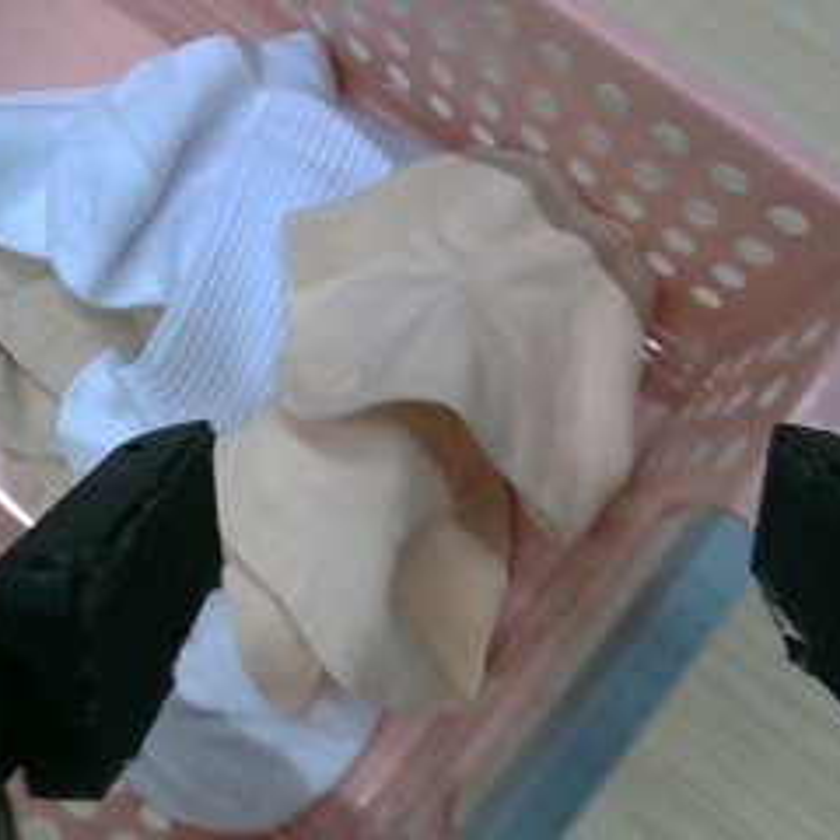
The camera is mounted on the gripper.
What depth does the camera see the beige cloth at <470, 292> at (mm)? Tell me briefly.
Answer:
The camera is separated from the beige cloth at <470, 292> by 181mm.
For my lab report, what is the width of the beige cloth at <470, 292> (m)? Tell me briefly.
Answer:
The width of the beige cloth at <470, 292> is 0.090m.
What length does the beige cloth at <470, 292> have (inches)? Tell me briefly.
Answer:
The true length of the beige cloth at <470, 292>, not its pixel size, is 5.3in.
